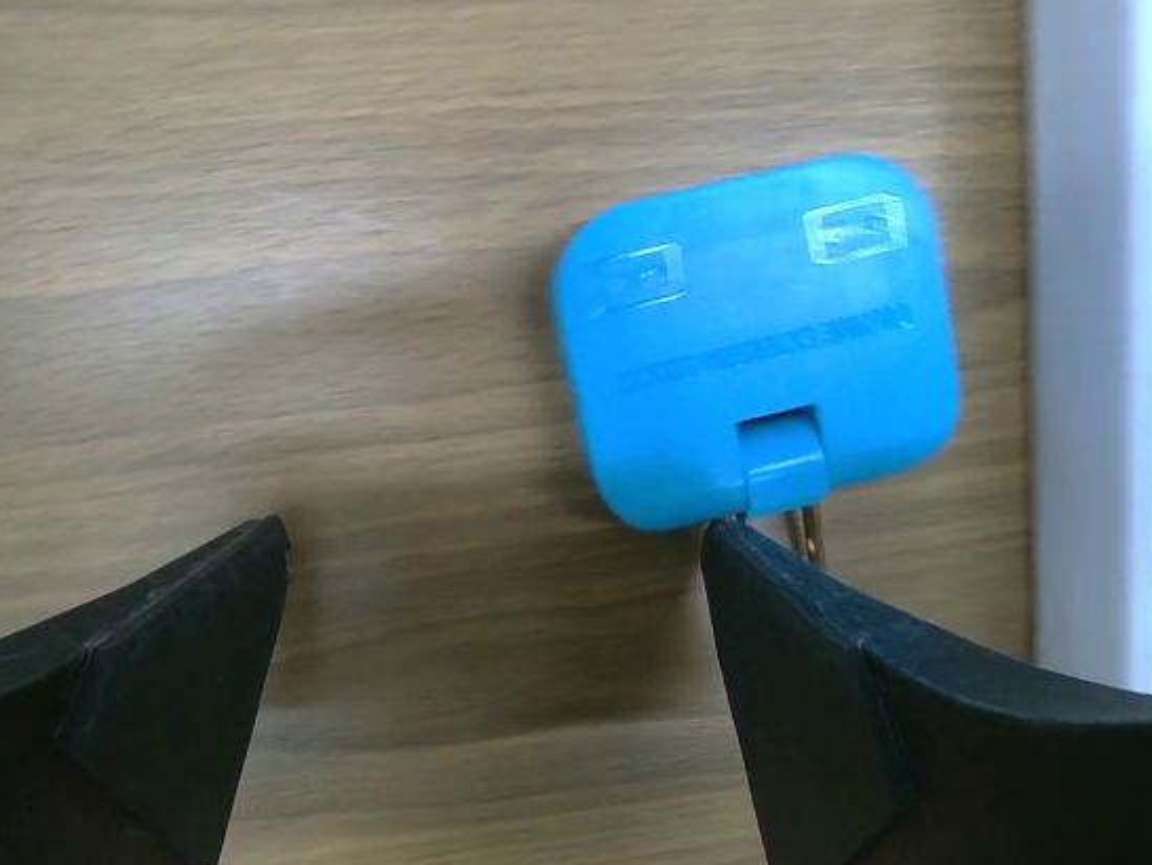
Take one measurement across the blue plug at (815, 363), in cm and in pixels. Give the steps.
Physical span: about 6.0 cm
Edges: (575, 411), (953, 336)
Apparent span = sqrt((953 - 575)^2 + (411 - 336)^2) = 385 px
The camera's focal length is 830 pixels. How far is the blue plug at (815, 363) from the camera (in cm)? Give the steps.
Distance from the camera = focal length * physical span / apparent span = 830 * 6.0 / 385 = 12.9 cm
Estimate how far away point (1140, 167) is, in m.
0.12
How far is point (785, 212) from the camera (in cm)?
12.3
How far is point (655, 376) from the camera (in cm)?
12.7
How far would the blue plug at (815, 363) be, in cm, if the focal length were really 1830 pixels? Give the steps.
Distance from the camera = focal length * physical span / apparent span = 1830 * 6.0 / 385 = 28.5 cm
